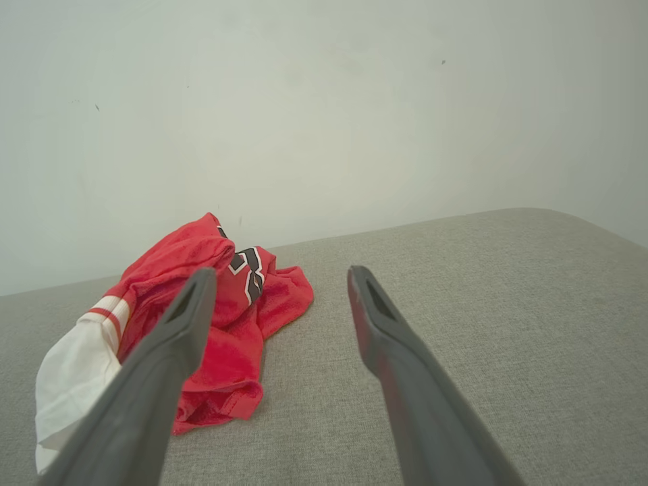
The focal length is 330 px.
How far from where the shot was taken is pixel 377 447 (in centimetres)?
18.6

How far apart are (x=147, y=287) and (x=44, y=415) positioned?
0.318 ft

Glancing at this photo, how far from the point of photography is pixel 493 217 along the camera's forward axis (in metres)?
0.477

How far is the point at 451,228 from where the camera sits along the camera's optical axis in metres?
0.446

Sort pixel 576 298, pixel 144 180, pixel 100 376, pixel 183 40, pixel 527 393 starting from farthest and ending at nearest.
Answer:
1. pixel 144 180
2. pixel 183 40
3. pixel 576 298
4. pixel 527 393
5. pixel 100 376

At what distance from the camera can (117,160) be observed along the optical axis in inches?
22.44

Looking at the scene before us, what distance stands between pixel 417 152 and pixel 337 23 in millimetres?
237

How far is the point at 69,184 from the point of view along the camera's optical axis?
57.9cm

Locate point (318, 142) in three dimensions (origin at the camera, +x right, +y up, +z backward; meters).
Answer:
(-0.010, 0.171, -0.581)

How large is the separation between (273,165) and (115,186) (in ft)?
0.980

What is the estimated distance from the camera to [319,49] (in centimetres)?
53.5

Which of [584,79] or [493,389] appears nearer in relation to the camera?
[493,389]

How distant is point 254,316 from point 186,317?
199 millimetres

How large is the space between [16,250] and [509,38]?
977mm

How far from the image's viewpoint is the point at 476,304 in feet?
0.945

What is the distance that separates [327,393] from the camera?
22.2cm

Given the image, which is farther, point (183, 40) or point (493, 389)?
point (183, 40)

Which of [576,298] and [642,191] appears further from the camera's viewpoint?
[642,191]

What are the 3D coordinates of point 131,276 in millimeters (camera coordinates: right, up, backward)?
(-126, -22, -204)

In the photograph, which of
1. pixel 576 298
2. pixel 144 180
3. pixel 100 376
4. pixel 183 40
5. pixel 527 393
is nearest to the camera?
pixel 100 376

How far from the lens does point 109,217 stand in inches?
23.75

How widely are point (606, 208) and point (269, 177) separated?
0.626 meters

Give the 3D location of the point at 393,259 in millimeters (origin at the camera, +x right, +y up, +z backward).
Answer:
(77, -19, -378)
